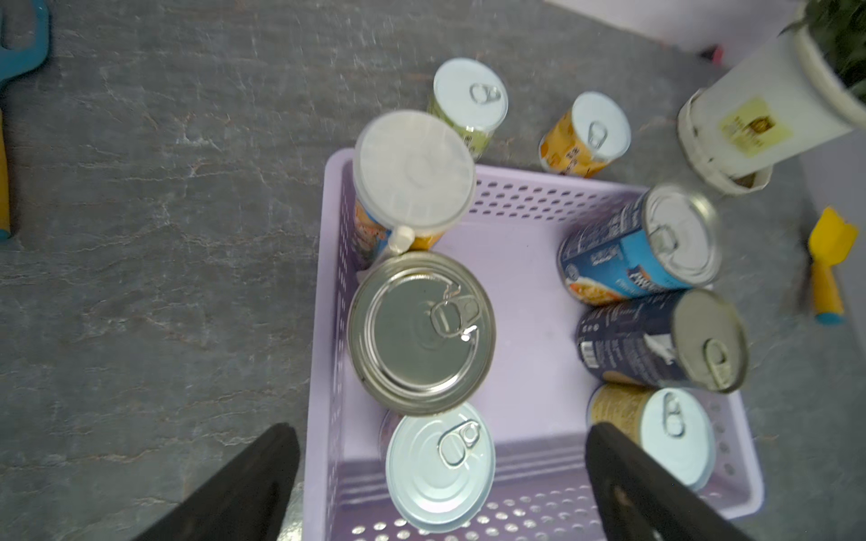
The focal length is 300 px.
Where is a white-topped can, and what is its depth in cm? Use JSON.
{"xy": [441, 468], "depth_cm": 20.2}
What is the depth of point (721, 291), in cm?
40.3
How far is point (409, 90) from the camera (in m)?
0.347
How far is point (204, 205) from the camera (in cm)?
26.1
